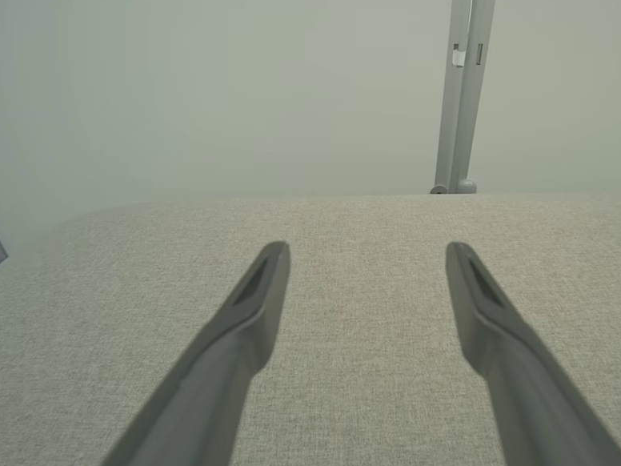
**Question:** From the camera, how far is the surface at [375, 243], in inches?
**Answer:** 14.7

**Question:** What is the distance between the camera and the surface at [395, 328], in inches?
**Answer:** 11.0

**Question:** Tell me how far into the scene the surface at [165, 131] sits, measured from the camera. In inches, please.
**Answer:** 30.2

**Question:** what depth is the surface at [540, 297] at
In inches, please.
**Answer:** 11.4

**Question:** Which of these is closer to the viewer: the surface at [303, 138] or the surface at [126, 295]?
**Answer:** surface at [126, 295]

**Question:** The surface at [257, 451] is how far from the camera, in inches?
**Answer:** 8.7

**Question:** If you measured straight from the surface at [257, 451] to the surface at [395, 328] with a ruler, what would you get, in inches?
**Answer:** 4.7

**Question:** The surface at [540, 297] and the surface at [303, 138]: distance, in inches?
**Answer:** 21.6

